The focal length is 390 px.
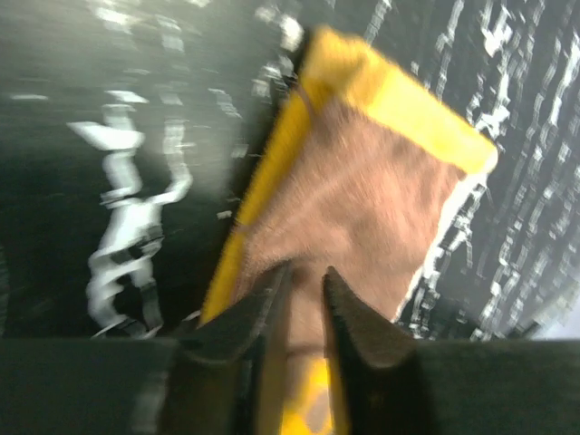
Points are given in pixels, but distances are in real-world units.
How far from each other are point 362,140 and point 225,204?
0.06 m

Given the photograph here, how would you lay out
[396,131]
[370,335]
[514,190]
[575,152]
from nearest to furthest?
[370,335] → [396,131] → [514,190] → [575,152]

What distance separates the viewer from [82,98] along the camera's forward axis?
95 millimetres

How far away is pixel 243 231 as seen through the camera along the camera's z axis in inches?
5.42

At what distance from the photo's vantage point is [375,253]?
17.8 centimetres

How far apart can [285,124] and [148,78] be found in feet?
0.15

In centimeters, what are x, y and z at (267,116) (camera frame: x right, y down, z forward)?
(-0.7, -3.3, 13.0)

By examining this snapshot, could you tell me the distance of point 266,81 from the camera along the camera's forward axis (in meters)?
0.12

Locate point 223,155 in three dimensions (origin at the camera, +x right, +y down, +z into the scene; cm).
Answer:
(-2.1, -2.0, 12.5)

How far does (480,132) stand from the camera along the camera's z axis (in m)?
0.23

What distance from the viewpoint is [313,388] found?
0.16 meters

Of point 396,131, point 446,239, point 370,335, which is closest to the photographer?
point 370,335

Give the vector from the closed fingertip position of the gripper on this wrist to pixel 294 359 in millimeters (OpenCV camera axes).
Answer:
(-3, 36, 6)

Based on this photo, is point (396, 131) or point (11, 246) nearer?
point (11, 246)

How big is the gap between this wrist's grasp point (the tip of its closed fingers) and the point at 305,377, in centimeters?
4.5

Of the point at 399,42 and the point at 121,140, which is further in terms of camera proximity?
the point at 399,42

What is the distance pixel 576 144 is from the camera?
0.36 m

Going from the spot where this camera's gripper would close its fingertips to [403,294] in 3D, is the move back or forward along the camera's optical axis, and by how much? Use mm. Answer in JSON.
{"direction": "forward", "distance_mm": 61}

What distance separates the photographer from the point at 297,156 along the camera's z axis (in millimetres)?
136

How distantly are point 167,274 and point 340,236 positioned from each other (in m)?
0.07

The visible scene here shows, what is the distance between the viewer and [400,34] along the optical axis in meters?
0.15

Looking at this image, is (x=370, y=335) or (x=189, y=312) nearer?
(x=370, y=335)

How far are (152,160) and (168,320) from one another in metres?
0.06

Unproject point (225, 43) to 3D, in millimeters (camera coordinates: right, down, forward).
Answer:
(-18, -49, 112)

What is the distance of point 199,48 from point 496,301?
0.39 m

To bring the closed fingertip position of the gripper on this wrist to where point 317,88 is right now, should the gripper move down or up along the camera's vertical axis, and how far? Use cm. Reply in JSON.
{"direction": "up", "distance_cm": 6.4}
